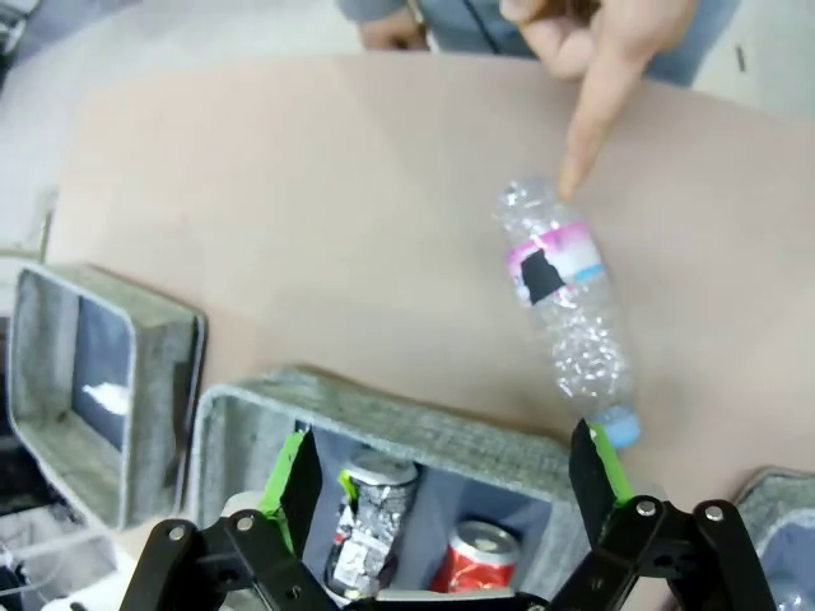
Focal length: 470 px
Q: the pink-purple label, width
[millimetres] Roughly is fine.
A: Something like 31 millimetres.
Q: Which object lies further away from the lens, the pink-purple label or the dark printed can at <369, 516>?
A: The more distant is the dark printed can.
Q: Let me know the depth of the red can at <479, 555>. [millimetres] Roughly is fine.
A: About 265 millimetres.
